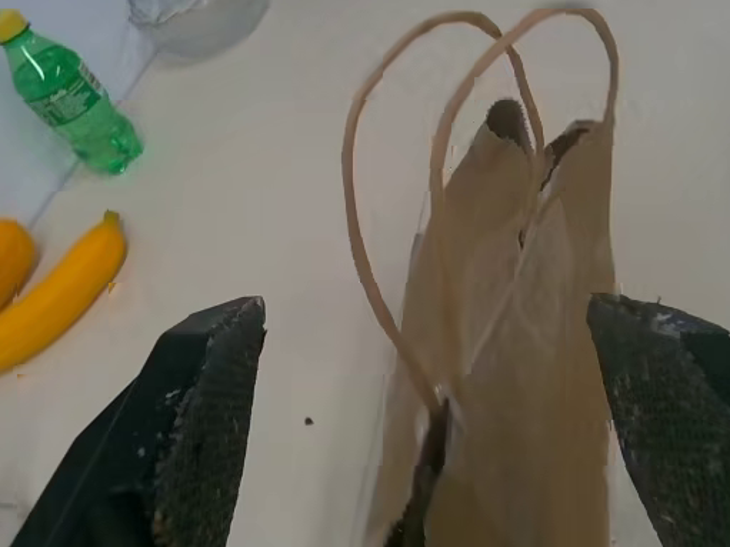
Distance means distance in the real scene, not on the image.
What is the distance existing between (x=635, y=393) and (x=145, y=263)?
0.44 m

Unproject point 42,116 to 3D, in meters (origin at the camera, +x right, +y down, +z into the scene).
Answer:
(-0.292, -0.142, 0.514)

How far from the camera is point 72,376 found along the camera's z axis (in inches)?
16.27

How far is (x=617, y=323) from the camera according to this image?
9.1 centimetres

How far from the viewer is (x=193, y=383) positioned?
0.07 meters

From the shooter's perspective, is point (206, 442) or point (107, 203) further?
point (107, 203)

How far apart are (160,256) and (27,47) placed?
213 mm

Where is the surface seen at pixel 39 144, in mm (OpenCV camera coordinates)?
(-322, -128, 563)

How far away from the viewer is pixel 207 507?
74 millimetres

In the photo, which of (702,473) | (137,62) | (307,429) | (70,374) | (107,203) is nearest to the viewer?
(702,473)

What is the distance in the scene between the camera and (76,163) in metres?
0.60

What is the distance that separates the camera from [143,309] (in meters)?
0.43

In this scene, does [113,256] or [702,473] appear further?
[113,256]

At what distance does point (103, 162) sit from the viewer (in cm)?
55.9

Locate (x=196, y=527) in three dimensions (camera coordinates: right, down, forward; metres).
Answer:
(-0.021, 0.031, 0.070)

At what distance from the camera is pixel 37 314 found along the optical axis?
430 millimetres

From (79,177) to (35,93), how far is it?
0.369 ft

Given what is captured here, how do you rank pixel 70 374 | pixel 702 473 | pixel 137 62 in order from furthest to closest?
1. pixel 137 62
2. pixel 70 374
3. pixel 702 473

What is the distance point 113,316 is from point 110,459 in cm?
41.0

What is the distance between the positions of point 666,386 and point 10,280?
525 millimetres

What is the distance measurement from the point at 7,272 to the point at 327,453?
0.34 metres

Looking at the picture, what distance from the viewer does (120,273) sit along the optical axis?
46.7cm

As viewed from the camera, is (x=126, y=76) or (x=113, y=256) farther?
(x=126, y=76)
